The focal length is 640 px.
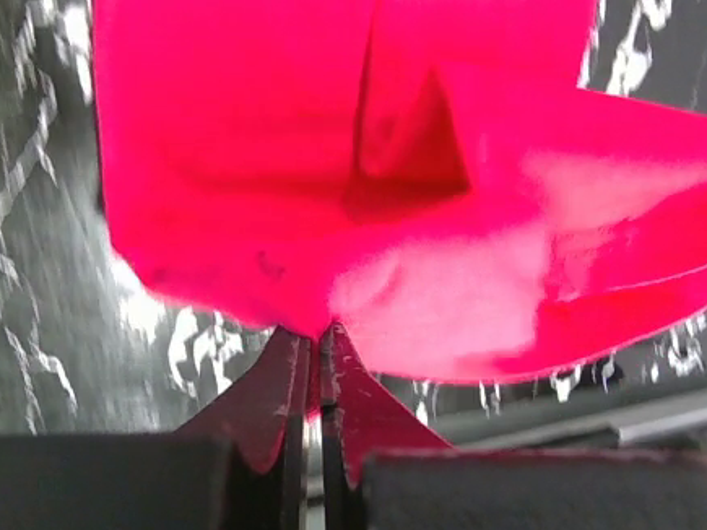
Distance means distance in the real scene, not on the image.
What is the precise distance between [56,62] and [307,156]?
0.09 m

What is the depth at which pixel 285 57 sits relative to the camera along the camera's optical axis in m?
0.23

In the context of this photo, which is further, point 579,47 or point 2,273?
point 579,47

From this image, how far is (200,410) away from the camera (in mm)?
88

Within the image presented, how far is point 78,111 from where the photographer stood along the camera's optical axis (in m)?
0.21

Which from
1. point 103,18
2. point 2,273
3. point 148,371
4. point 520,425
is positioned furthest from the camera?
point 520,425

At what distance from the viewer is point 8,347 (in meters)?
0.24

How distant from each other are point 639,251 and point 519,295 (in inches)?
2.07

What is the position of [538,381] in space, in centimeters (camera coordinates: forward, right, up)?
(38.9, 11.2, -7.0)

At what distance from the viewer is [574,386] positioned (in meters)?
0.41

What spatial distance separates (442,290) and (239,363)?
148 millimetres

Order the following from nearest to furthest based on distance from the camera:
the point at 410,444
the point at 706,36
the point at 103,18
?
the point at 410,444
the point at 103,18
the point at 706,36

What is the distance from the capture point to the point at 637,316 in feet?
0.69

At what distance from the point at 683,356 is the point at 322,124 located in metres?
0.34

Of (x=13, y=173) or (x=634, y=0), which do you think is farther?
(x=634, y=0)

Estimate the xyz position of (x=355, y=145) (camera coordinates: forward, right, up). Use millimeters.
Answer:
(248, 0, 47)

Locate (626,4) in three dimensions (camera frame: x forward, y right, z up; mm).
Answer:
(304, 130, 125)

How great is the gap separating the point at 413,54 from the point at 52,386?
0.644 ft

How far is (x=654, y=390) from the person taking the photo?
0.45m

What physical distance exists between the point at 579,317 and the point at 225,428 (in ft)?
0.49

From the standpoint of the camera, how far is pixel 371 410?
0.301ft

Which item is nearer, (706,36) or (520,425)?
(706,36)

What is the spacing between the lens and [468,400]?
366 mm
